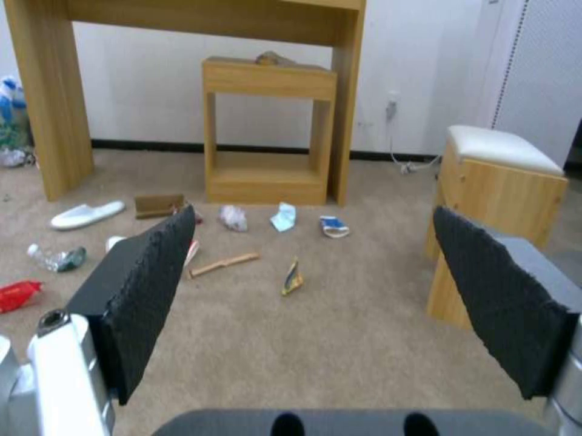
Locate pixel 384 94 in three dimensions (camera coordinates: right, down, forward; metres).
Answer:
(0.652, -0.646, 2.013)

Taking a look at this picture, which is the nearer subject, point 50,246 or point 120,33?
point 50,246

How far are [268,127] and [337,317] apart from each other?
131.4 cm

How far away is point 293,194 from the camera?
1438 mm

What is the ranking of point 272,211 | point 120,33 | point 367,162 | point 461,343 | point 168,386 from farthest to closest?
point 367,162
point 120,33
point 272,211
point 461,343
point 168,386

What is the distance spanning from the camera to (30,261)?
0.975 metres

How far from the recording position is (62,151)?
135.6 cm

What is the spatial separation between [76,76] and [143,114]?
416 millimetres

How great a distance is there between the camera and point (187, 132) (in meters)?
1.915

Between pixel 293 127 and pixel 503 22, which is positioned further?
pixel 293 127

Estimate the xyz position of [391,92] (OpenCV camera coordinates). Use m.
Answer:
(0.699, -0.656, 2.014)

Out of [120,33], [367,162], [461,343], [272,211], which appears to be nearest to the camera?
[461,343]

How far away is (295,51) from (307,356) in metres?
1.528

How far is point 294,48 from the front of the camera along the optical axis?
6.056 ft

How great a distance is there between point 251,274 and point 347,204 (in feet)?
2.257

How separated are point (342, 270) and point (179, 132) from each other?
1.364 meters

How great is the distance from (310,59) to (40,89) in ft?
4.584

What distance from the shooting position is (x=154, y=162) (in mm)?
1759

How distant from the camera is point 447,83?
2.046m

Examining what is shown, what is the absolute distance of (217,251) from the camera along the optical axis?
110.3 centimetres

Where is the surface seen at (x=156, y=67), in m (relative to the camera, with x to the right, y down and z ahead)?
(-0.820, -0.693, 1.777)

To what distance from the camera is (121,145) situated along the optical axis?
1.874m
